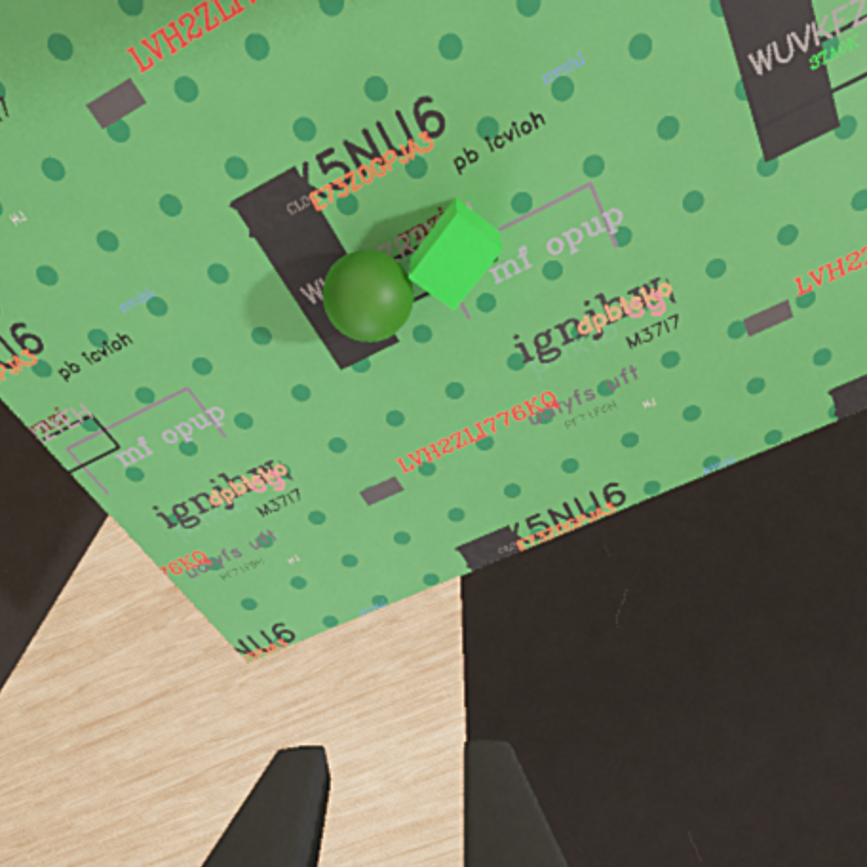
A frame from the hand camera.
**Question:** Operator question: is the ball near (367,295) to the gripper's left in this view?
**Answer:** Yes.

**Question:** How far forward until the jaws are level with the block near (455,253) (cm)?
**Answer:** 25.7 centimeters.

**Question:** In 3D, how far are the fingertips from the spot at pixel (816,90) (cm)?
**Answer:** 33.3 centimeters.

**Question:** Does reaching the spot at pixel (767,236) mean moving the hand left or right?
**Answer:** Right.

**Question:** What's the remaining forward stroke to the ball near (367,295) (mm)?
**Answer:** 245 millimeters.

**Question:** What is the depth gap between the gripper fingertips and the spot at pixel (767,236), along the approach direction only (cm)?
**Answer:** 28.9 centimeters.

